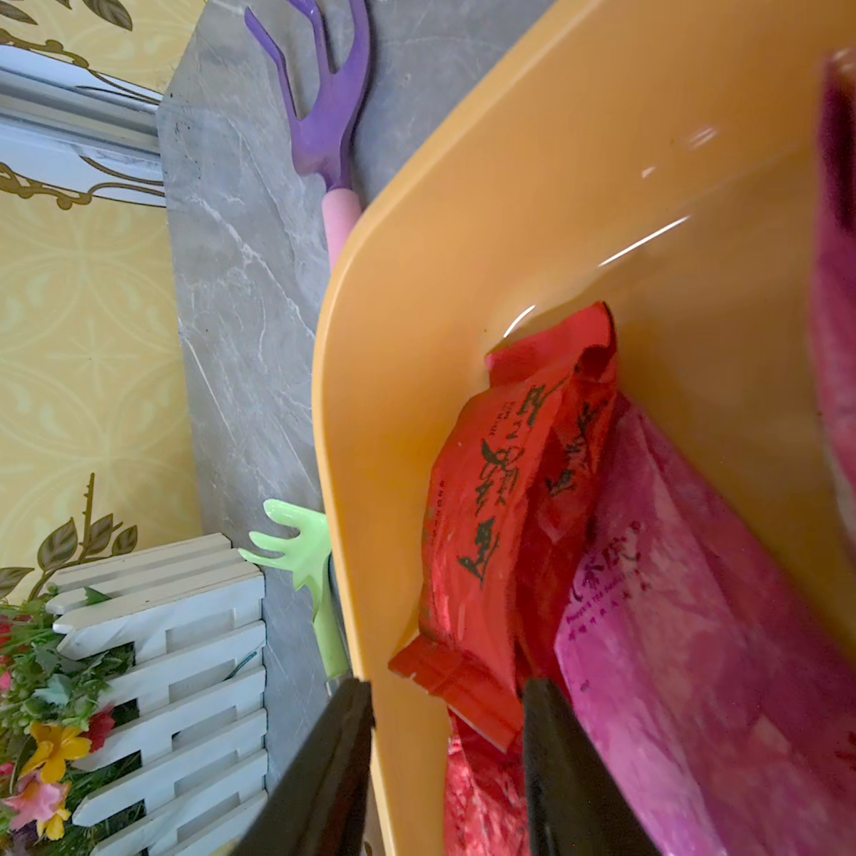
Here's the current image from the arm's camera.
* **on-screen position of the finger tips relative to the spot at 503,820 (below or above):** above
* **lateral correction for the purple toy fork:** 5.9 centimeters left
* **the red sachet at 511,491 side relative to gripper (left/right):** right
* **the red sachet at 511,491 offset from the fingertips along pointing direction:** 3.6 centimeters
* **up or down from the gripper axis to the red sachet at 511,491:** up
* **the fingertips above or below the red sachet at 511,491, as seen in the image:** below
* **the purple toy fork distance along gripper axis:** 20.8 centimeters
